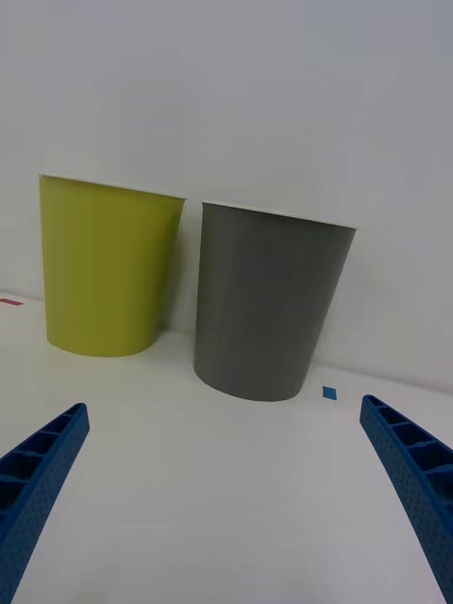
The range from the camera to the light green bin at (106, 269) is 18 in.
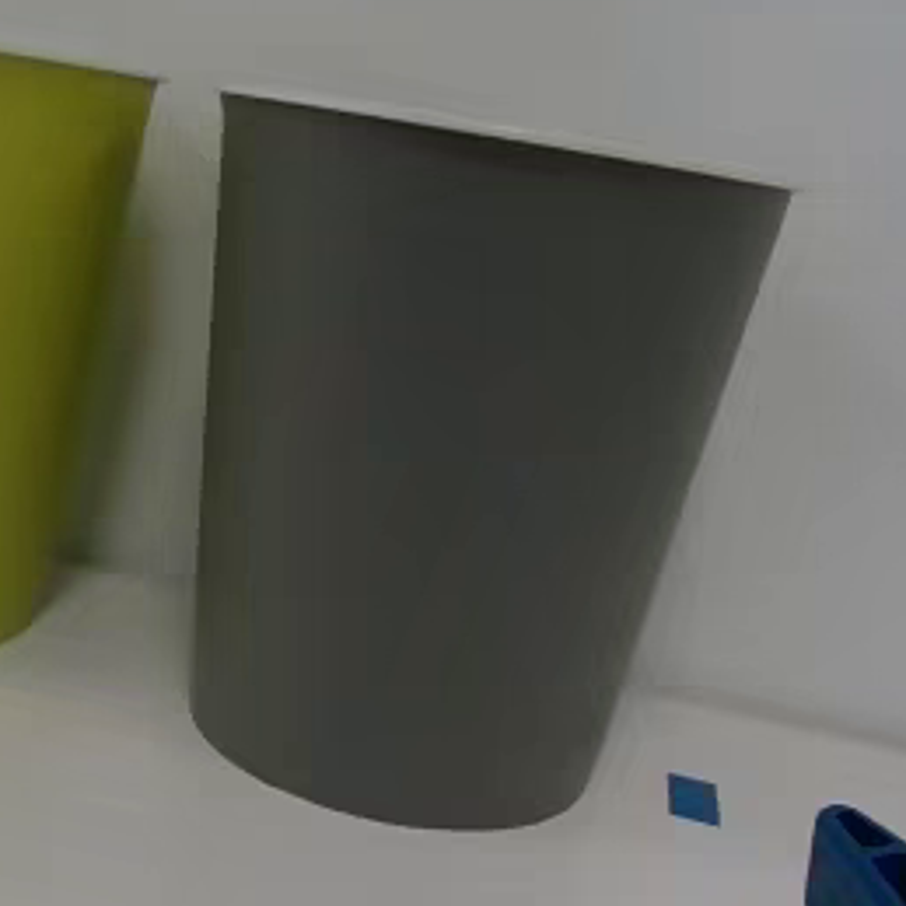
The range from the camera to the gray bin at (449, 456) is 17 in.
